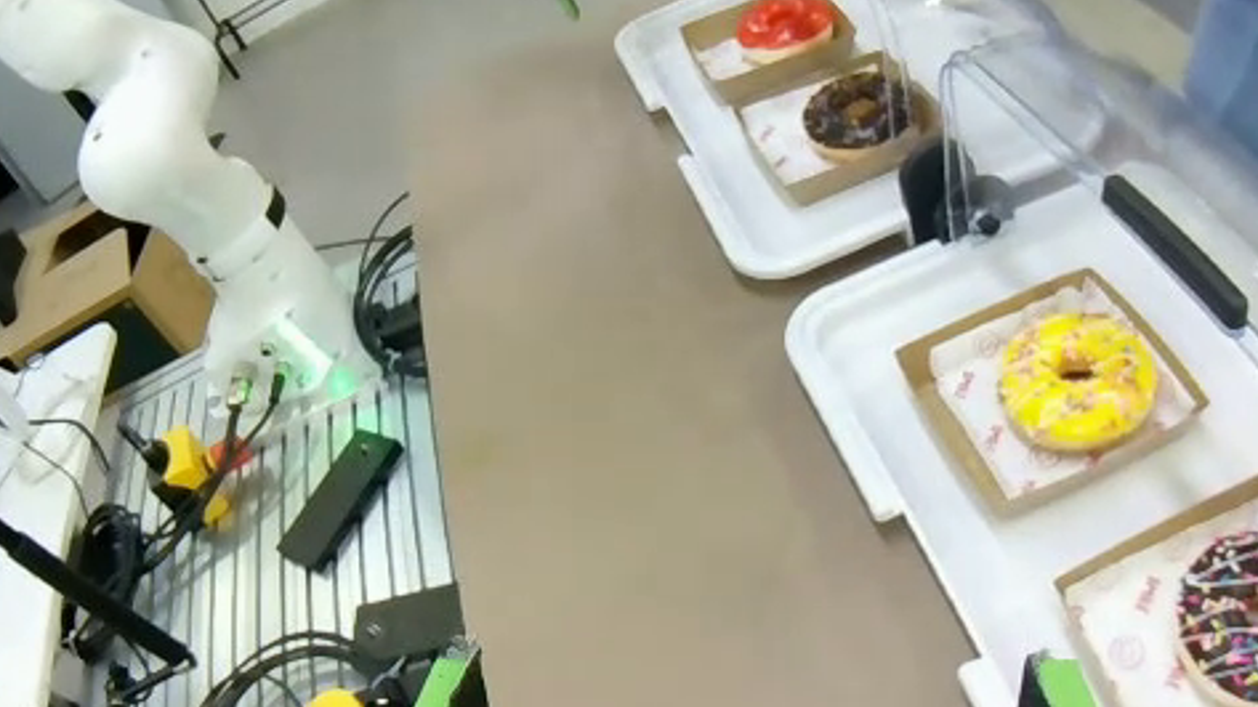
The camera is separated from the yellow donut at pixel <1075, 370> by 53.0 cm.
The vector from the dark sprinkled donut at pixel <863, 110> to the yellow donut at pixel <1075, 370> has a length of 31.6 cm.
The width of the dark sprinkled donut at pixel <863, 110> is 8.3 cm.
